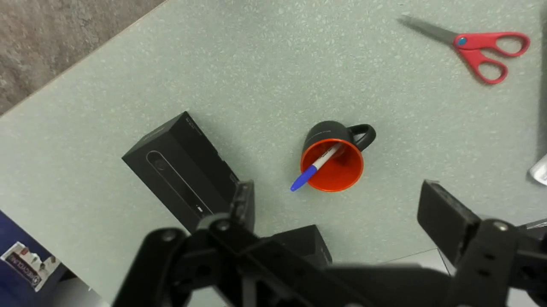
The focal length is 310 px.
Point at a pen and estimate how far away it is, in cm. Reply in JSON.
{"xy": [310, 172], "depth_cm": 44.9}
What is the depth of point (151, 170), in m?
0.500
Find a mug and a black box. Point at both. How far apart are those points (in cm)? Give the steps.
Mug: at (336, 176), depth ≈ 49.0 cm
Black box: at (173, 160), depth ≈ 48.4 cm
Offset in the image plane ≈ 25.4 cm
Depth offset = 49.0 - 48.4 = 0.6 cm
Straight-line distance = √(offset in the image plane² + depth offset²) = √(25.4² + 0.6²) = 25.4 cm
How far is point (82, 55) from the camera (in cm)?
132.4
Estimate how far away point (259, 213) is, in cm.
62.3
